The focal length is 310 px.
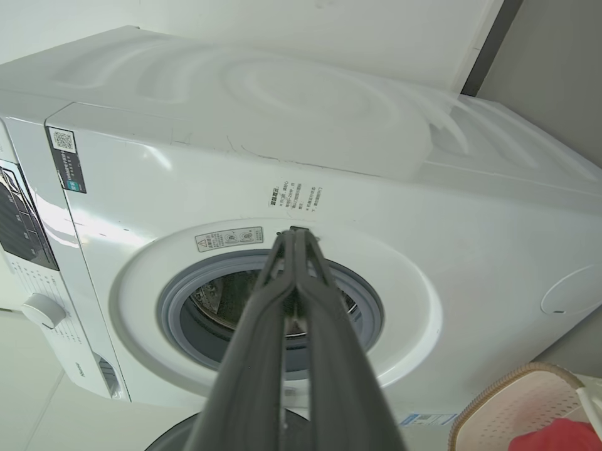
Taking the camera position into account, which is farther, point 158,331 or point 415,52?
point 415,52

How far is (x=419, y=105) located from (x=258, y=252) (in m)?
0.410

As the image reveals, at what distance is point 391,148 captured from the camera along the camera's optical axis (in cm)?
36.1

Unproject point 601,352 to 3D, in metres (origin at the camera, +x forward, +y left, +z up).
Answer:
(0.458, -0.451, -0.192)

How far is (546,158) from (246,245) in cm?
46.1

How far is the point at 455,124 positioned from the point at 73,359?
2.517ft

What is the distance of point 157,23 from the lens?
2.323ft

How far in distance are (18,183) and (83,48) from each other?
0.246 m

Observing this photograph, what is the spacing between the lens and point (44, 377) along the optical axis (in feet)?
3.458

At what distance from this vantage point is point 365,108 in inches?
18.89

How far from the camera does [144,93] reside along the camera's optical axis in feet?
1.113

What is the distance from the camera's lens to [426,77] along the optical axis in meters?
0.815

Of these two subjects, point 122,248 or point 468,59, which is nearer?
point 122,248

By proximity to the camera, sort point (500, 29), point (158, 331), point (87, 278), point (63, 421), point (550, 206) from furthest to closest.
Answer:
point (63, 421) > point (500, 29) > point (158, 331) > point (87, 278) > point (550, 206)

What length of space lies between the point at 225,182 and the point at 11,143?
0.199 meters

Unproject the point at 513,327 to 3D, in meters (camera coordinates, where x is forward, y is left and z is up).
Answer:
(0.463, -0.316, -0.151)

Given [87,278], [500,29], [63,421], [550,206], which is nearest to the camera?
[550,206]

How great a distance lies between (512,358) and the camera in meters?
0.521

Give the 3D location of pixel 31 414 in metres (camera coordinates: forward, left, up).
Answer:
(0.962, 0.894, -0.632)

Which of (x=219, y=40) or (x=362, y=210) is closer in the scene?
(x=362, y=210)

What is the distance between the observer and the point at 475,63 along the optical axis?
0.794 metres

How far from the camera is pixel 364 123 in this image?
414 millimetres

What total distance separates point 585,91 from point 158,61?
0.720 meters
